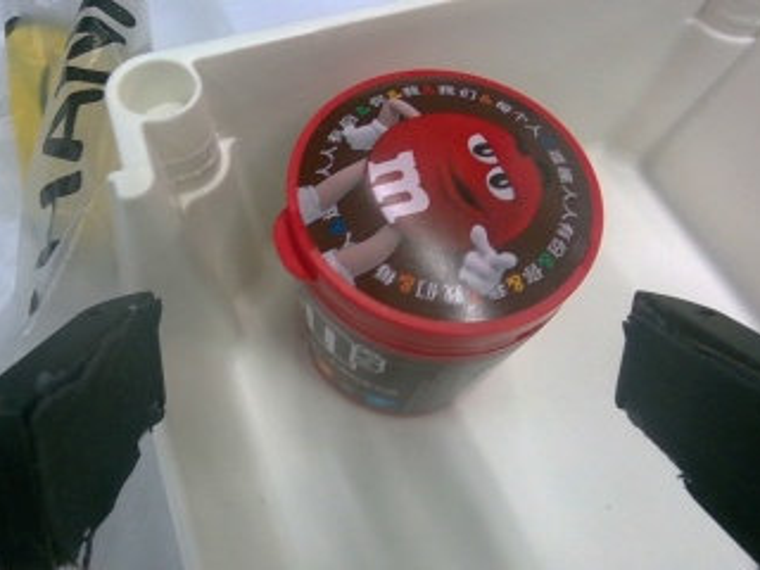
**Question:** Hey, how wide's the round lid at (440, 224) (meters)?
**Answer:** 0.06 m

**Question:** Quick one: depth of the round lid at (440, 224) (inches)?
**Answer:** 4 in

